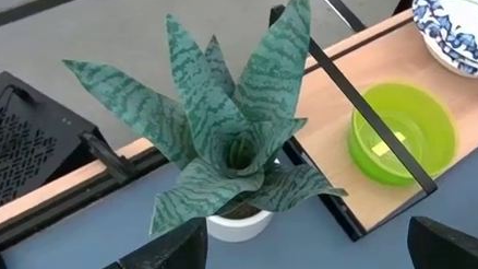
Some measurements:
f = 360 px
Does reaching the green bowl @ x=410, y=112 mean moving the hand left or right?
The answer is right.
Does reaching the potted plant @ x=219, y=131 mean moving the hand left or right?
The answer is left.
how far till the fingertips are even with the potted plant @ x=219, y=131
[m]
0.170 metres or so.
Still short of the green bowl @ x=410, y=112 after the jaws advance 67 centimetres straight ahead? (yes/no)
No
